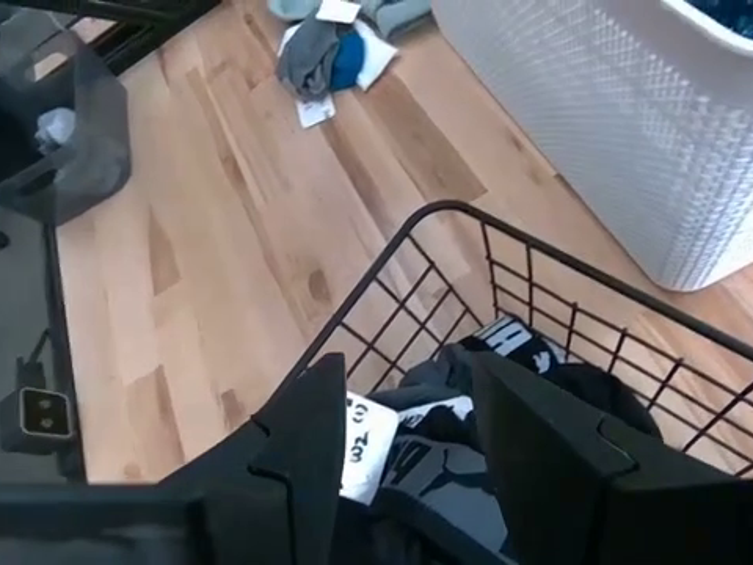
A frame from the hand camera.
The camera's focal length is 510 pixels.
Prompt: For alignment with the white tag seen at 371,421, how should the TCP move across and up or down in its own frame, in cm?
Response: Left: 1.0 cm, down: 9.5 cm.

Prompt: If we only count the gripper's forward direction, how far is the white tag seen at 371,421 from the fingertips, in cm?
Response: About 11.4 cm.

